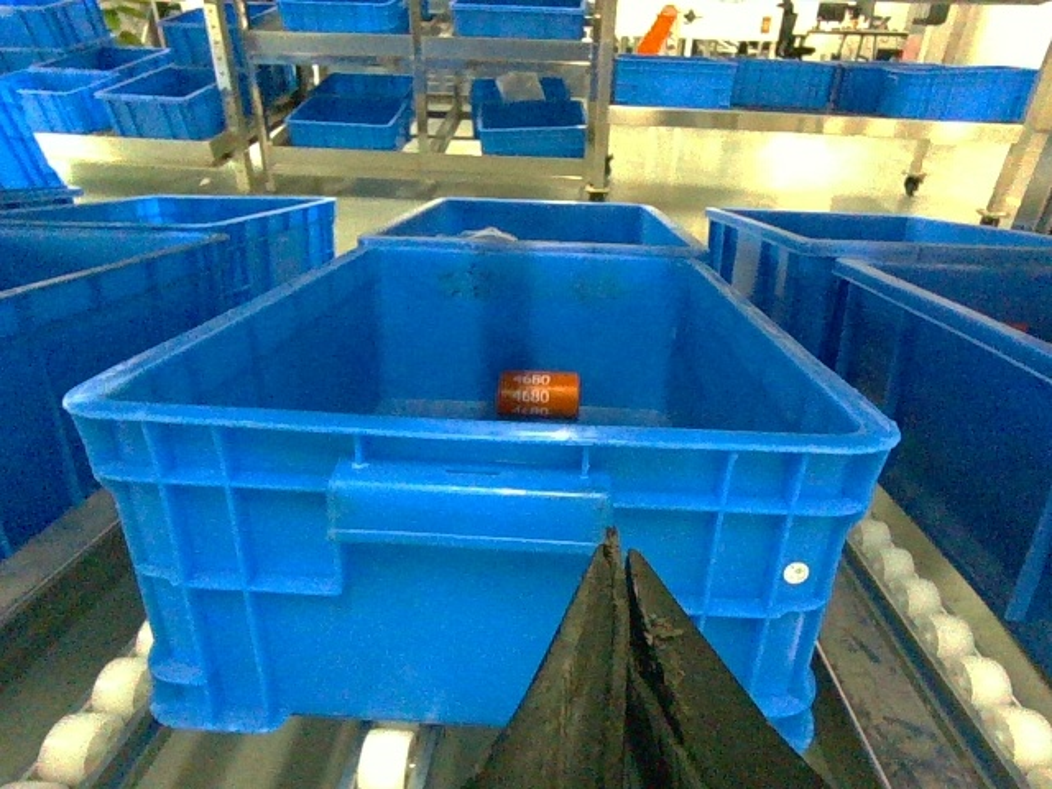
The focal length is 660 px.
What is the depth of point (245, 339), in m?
0.377
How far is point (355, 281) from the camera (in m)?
0.591
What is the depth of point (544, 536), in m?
0.243
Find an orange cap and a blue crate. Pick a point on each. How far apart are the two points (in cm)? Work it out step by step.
Orange cap: at (528, 393), depth ≈ 61.8 cm
Blue crate: at (359, 567), depth ≈ 27.1 cm
Difference across the image ≈ 10.3 cm
Depth difference = 61.8 - 27.1 = 34.7 cm
Total distance = √(difference across the image² + depth difference²) = √(10.3² + 34.7²) = 36.2 cm
